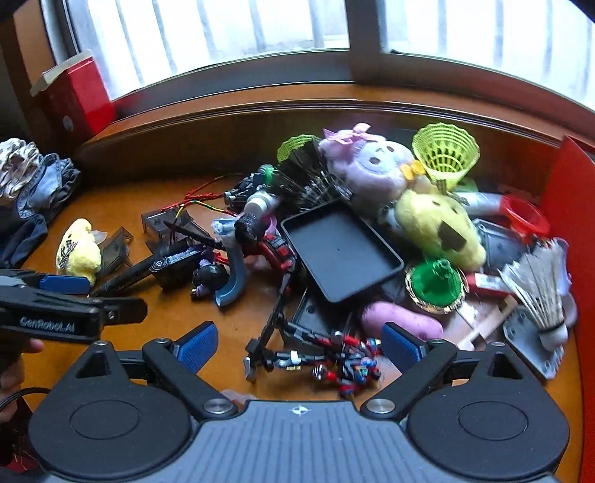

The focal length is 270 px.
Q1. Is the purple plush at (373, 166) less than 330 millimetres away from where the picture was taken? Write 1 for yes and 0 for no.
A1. 1

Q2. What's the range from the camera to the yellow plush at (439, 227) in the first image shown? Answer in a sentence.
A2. The depth is 197 millimetres.

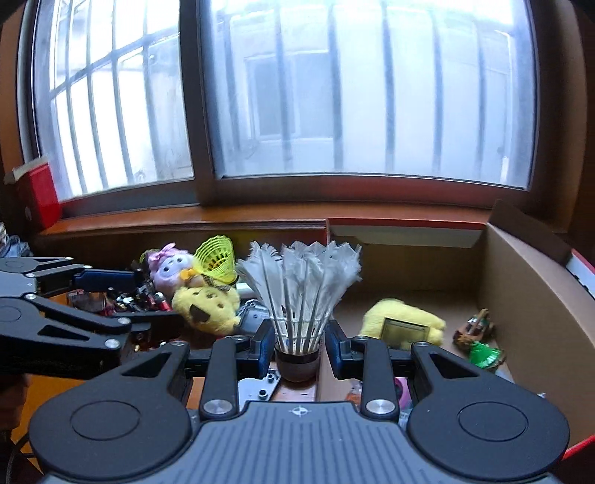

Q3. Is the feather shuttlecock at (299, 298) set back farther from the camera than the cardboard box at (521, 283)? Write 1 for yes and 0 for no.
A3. 0

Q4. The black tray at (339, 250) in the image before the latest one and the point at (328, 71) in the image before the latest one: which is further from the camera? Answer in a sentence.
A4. The point at (328, 71) in the image before the latest one sits farther back.

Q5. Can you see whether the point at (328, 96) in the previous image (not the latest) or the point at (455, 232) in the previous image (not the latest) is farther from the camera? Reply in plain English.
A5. Looks like the point at (328, 96) in the previous image (not the latest).

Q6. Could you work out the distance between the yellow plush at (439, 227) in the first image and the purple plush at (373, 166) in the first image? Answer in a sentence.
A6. I'd say 74 millimetres.

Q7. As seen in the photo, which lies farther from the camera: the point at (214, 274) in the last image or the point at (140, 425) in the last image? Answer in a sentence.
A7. The point at (214, 274) in the last image is the farther one.

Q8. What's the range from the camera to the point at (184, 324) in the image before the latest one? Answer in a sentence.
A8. The depth is 226 millimetres.

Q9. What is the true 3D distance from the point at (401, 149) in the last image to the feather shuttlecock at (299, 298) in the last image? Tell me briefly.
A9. approx 557 millimetres

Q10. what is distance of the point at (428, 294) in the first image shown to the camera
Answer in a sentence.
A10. The depth is 189 millimetres.

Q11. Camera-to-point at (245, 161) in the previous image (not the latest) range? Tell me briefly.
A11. Maybe 372 millimetres.

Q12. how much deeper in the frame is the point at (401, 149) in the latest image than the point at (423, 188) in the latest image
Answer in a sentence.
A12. The point at (401, 149) in the latest image is 104 millimetres farther back.

